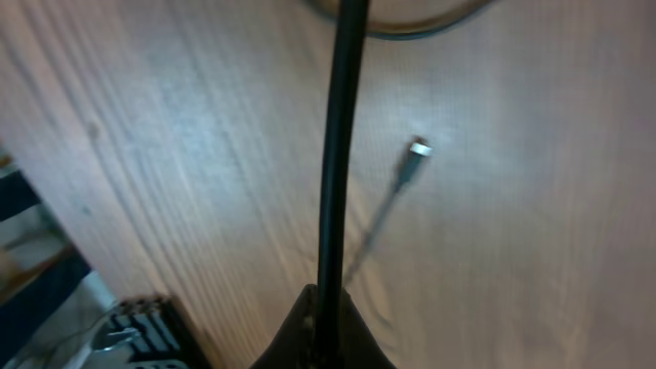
Distance (the surface at column 133, row 124, the surface at column 639, row 57) (mm): 324
depth at the surface at column 540, row 339 (mm): 300
depth reading for the surface at column 639, row 57 (mm): 189
the surface at column 260, row 72 z-depth (mm): 212
the surface at column 161, row 300 range from camera (mm): 321
the surface at column 195, row 335 → the surface at column 509, row 262 length (mm): 310
farther object (the surface at column 195, row 335 | the surface at column 509, row 262): surface at column 195, row 335
